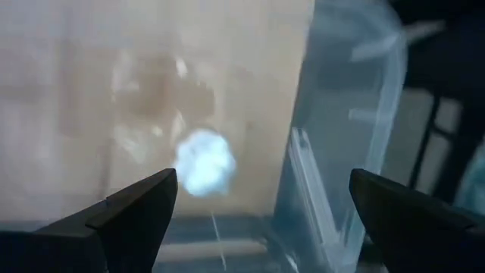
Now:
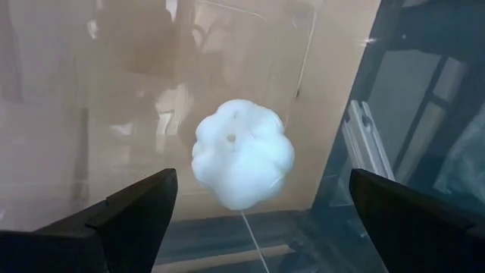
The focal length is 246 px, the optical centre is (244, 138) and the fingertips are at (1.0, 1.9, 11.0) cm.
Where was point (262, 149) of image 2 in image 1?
[213, 159]
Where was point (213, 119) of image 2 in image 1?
[185, 142]
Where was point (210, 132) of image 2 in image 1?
[183, 150]
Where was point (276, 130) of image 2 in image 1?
[223, 147]
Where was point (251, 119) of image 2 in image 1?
[205, 141]
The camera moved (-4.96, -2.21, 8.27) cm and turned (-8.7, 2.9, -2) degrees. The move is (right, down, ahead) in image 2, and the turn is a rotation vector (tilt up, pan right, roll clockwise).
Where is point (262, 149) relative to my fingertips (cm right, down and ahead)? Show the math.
Match in image 1: (213, 159)
Lens distortion: small
Without the rotation = (213, 159) rotated by (8.7, -2.9, 2) degrees = (200, 120)
Disparity in x = 200 − 262 = -62 px
Pixels from centre = 200 − 244 = -44 px
Depth = (focal length × move right − pixels from centre × move ahead) ÷ disparity = (246 × (-4.96) − (-44) × 8.27) ÷ (-62) = (-1220.16 − (-363.88)) ÷ (-62) = -856.28 ÷ (-62) = 13.8 cm
Right of the camera = (x − centre x) × depth ÷ focal length = (262 − 244) × 13.8 ÷ 246 = 1.0 cm
Down from the camera = (y − centre y) × depth ÷ focal length = (149 − 138) × 13.8 ÷ 246 = 0.6 cm
From the fingertips = (right, down, depth) − fingertips = (1.0, 0.6, 13.8) − (1.0, 1.9, 11.0) = (0.0, -1.3, 2.8) cm
If I closed now, would that point be between the fingertips? no
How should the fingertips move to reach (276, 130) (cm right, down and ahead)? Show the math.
Match in image 1: (223, 147)
Lens distortion: small
Without the rotation = (223, 147) rotated by (8.7, -2.9, 2) degrees = (211, 108)
Disparity in x = 211 − 276 = -65 px
Pixels from centre = 211 − 244 = -33 px
Depth = (focal length × move right − pixels from centre × move ahead) ÷ disparity = (246 × (-4.96) − (-33) × 8.27) ÷ (-65) = (-1220.16 − (-272.91)) ÷ (-65) = -947.25 ÷ (-65) = 14.6 cm
Right of the camera = (x − centre x) × depth ÷ focal length = (276 − 244) × 14.6 ÷ 246 = 1.9 cm
Down from the camera = (y − centre y) × depth ÷ focal length = (130 − 138) × 14.6 ÷ 246 = -0.5 cm
From the fingertips = (right, down, depth) − fingertips = (1.9, -0.5, 14.6) − (1.0, 1.9, 11.0) = (0.9, -2.4, 3.6) cm
If I closed now, would that point be between the fingertips? no
